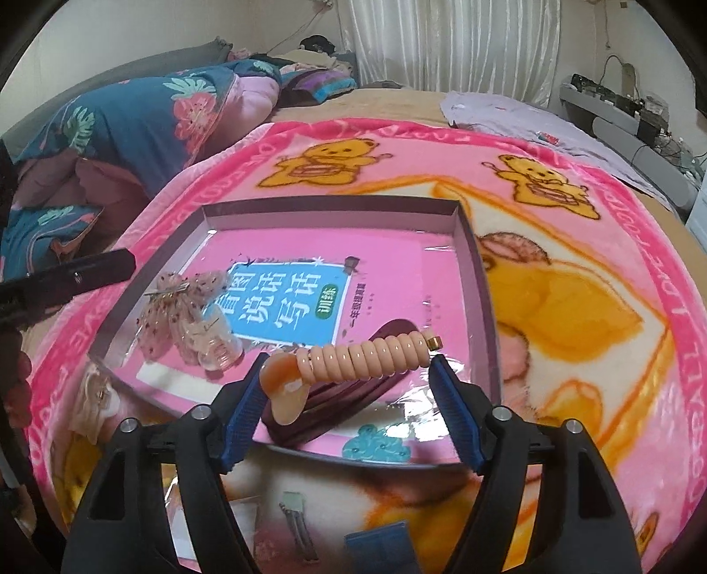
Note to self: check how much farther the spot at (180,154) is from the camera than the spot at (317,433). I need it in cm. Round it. 26 centimetres
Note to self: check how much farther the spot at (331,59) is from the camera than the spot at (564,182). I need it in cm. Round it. 123 centimetres
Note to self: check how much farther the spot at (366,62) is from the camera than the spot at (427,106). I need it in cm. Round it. 102 centimetres
